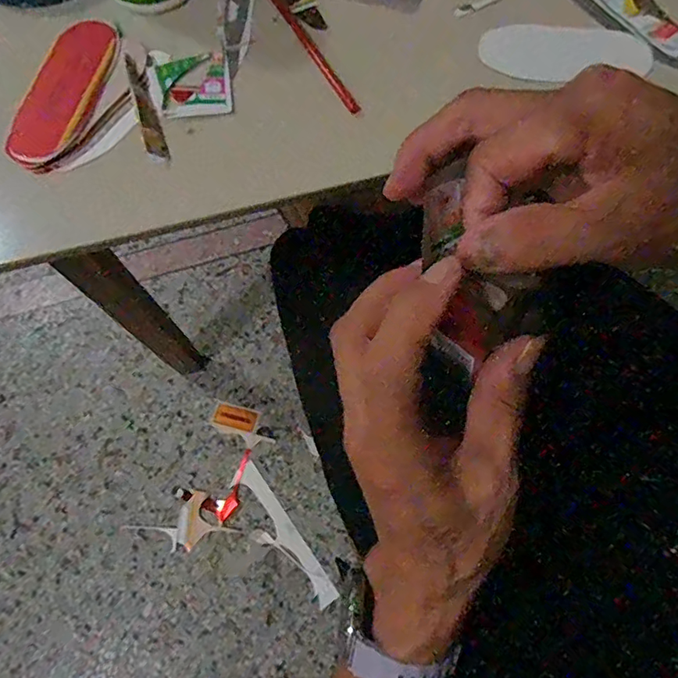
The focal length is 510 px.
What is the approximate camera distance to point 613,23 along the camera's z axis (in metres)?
0.379

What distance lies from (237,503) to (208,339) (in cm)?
31.3

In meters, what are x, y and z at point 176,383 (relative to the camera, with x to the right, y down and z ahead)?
(-0.307, 0.084, 0.971)

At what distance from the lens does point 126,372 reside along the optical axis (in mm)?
974

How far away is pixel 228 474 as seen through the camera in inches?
36.16

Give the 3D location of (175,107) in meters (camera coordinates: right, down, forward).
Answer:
(-0.115, -0.163, 0.360)

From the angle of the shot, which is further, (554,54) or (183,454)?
(183,454)

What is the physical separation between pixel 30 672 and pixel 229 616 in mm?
316

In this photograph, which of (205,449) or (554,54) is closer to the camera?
(554,54)

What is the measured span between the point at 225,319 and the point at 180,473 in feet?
0.994

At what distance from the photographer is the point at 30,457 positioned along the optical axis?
0.925 metres

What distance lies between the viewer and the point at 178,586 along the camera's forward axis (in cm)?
86.5

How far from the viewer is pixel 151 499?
0.905 m

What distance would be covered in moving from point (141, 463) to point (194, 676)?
0.355 metres

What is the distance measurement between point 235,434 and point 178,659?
0.369m

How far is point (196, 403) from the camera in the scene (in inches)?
37.87

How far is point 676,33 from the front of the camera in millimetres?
371

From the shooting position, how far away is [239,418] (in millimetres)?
956

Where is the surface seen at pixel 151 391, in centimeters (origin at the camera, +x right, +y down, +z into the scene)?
(-35.4, 9.9, 96.4)

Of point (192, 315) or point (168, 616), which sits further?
point (192, 315)

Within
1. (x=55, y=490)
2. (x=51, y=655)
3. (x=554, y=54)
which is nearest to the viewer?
(x=554, y=54)

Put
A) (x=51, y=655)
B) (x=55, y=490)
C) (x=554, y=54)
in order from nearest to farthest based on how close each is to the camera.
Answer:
(x=554, y=54), (x=51, y=655), (x=55, y=490)

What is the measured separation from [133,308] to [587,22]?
0.620 m
